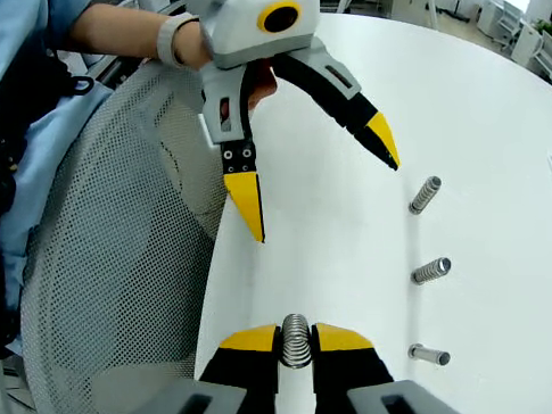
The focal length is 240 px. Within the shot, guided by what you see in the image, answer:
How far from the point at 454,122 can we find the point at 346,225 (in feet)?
0.88

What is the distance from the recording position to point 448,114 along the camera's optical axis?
29.9 centimetres

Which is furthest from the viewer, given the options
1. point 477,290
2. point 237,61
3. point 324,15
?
point 324,15

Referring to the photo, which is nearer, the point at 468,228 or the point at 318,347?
the point at 318,347

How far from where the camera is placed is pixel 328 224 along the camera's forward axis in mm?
248

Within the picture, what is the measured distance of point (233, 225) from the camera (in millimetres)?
263

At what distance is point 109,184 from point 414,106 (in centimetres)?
42.7

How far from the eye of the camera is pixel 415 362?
16.9 centimetres

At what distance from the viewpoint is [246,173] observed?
6.02 inches

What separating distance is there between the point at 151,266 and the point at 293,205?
6.76 inches

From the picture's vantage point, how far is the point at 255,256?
0.801 ft

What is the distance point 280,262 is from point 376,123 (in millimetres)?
159

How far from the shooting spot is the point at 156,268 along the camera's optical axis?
0.776ft

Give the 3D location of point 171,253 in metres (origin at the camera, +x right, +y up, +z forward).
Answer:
(-0.122, -0.052, 0.256)

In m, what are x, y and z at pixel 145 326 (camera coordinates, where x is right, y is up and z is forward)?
(-0.139, -0.122, 0.201)

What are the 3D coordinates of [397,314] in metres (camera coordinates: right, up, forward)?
(0.117, -0.105, 0.195)

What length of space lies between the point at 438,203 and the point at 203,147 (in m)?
0.31

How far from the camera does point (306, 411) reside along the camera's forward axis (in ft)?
0.55

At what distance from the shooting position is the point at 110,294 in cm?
18.5

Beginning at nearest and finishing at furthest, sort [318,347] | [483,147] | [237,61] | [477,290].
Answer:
[318,347] → [237,61] → [477,290] → [483,147]

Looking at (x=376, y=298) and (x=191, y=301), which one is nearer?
(x=376, y=298)

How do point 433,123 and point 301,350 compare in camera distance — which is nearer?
point 301,350

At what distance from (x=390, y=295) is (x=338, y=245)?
7.5cm
